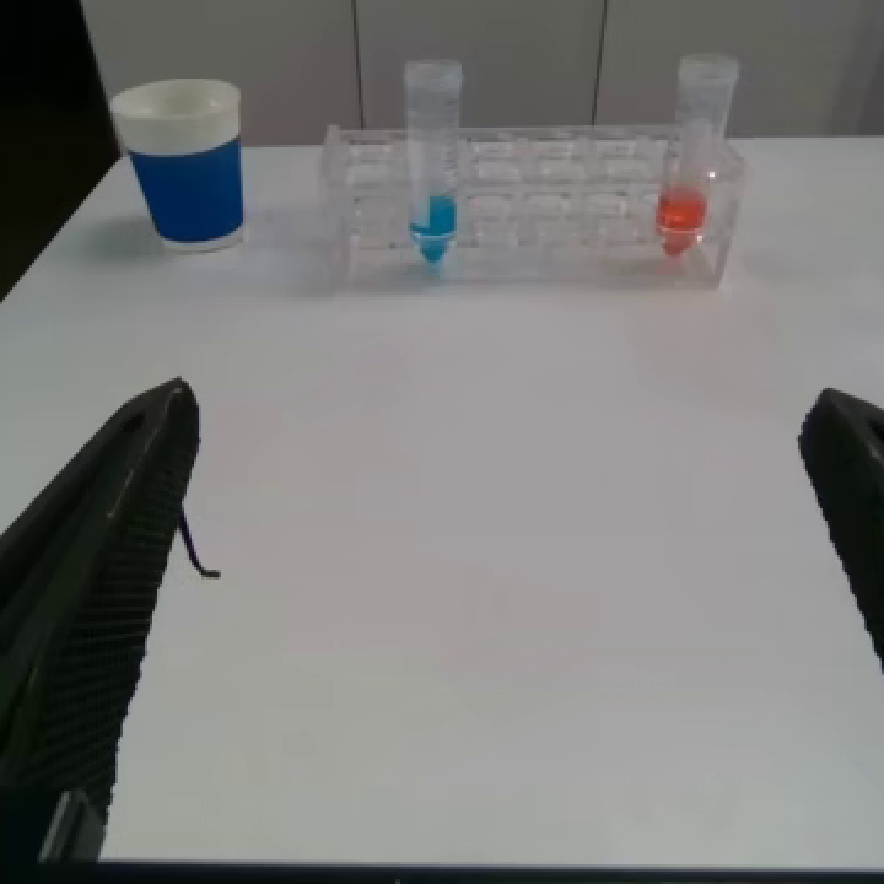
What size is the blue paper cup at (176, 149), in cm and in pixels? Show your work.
True size ≈ 10.7 cm
Endpoints: (174, 79), (179, 249)
Size in pixels = √((179 - 174)² + (249 - 79)²) = 170 px
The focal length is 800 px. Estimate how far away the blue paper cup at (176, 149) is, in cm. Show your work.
Distance = focal length · true size / size in pixels = 800 · 10.7 / 170 = 50.4 cm
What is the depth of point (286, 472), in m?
0.361
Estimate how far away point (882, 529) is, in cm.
9.5
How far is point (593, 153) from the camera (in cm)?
48.4
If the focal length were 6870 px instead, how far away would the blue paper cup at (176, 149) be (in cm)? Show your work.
Distance = focal length · true size / size in pixels = 6870 · 10.7 / 170 = 432.4 cm
